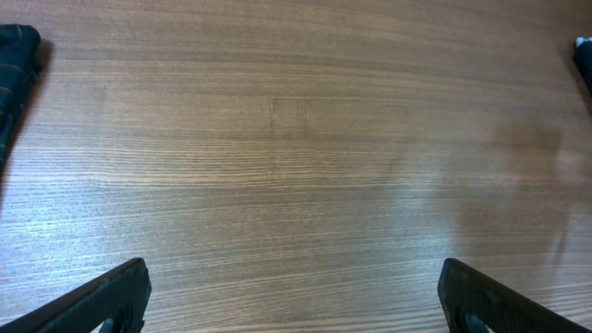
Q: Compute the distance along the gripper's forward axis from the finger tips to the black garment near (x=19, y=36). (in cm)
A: Around 22.0 cm to go.
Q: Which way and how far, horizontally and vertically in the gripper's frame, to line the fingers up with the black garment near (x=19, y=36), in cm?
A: The gripper should go 24.8 cm left and 6.0 cm up.
